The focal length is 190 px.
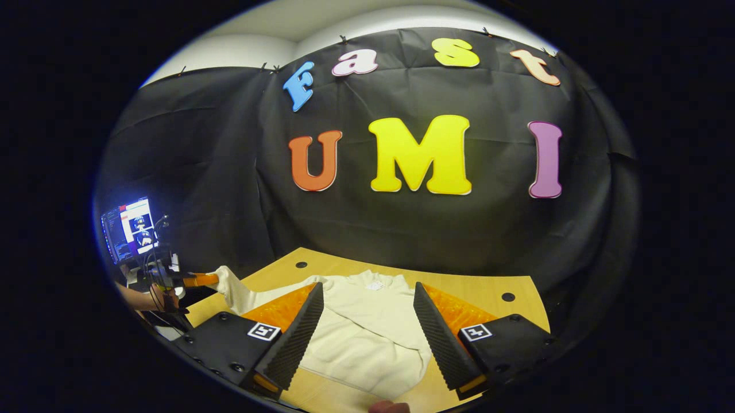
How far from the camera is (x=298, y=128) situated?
78.6 cm

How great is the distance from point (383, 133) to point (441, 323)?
678 mm

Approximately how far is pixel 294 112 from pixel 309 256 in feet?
2.80

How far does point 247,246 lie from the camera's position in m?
0.93

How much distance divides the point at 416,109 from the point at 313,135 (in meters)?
0.47

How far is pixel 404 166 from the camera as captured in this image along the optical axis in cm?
62.3

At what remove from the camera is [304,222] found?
0.90 metres

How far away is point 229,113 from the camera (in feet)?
2.29

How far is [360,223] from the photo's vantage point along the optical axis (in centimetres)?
75.1

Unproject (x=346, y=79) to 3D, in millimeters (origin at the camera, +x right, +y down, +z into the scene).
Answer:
(-100, -681, 626)

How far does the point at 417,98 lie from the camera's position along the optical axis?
545mm

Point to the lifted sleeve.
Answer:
[232,287]

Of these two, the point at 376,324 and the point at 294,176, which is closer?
the point at 376,324

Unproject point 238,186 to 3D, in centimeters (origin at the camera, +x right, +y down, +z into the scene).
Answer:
(-75.3, -16.4, 86.6)

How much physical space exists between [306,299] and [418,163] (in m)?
0.59

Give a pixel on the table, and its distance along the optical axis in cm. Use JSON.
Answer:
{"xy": [476, 292], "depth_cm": 50.0}

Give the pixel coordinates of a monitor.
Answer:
(130, 226)

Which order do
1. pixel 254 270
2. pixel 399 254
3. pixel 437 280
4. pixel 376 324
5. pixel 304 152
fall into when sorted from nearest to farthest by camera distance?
pixel 376 324, pixel 437 280, pixel 399 254, pixel 304 152, pixel 254 270

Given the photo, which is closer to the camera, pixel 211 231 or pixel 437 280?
pixel 437 280

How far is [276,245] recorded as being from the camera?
105.5 cm
